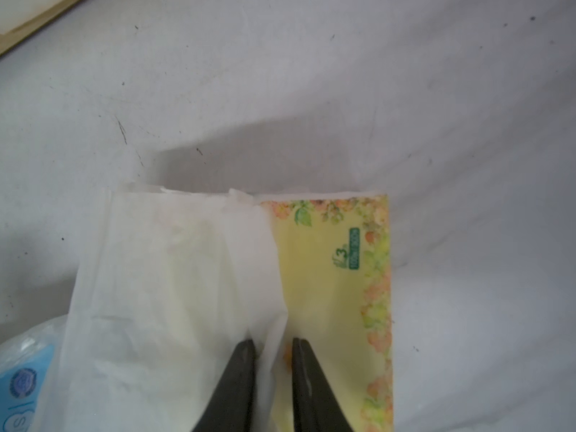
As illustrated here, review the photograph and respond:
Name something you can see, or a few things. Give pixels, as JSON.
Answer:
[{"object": "yellow flowered pack", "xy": [330, 292]}]

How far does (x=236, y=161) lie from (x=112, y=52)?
98 mm

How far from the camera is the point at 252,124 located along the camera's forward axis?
0.452 feet

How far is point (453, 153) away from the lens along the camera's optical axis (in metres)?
0.134

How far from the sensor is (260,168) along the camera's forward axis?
13.9 centimetres

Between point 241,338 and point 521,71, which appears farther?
point 521,71

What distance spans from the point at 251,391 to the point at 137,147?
0.138 m

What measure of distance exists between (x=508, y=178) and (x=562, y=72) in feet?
0.177

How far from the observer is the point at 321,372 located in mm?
77

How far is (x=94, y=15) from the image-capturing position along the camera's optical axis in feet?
0.456

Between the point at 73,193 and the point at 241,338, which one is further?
the point at 73,193

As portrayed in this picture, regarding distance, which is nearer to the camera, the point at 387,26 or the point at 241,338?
the point at 241,338

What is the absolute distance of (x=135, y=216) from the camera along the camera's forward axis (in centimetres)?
9.7

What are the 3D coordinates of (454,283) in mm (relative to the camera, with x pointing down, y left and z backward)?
(34, -91, -138)

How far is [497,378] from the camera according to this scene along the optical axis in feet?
0.456

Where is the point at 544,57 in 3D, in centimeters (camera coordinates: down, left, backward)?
(-7.5, -12.9, -13.0)

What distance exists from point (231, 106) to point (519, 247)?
0.172m

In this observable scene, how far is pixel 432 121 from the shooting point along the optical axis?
13.4cm
